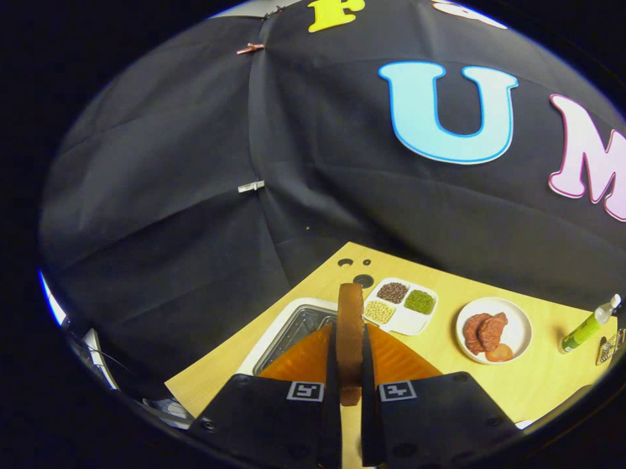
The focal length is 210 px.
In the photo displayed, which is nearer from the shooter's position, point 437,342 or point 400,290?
point 437,342

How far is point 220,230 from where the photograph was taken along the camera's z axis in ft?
2.375

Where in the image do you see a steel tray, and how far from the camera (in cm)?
[289, 328], 26.5 cm

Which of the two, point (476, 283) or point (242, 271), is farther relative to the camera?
point (242, 271)

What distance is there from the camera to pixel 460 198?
1.357ft

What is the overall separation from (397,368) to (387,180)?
21.14 inches

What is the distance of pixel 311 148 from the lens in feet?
2.103

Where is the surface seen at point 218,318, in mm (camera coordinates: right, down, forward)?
(-404, 376, 751)

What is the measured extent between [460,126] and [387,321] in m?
0.507

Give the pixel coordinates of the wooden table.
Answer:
[535, 384]

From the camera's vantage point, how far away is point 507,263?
0.382 m

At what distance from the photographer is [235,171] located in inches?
28.01

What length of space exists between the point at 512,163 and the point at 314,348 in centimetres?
51.3

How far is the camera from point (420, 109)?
0.356 metres

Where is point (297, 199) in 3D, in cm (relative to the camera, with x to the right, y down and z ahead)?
(-6.2, -14.8, 78.5)

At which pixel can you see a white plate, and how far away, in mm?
[495, 329], 270 mm

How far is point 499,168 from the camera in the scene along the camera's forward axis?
1.004 feet

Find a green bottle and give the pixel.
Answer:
(588, 325)

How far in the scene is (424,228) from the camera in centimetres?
52.6

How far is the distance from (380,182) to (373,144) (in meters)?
0.120

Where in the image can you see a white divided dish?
(400, 306)
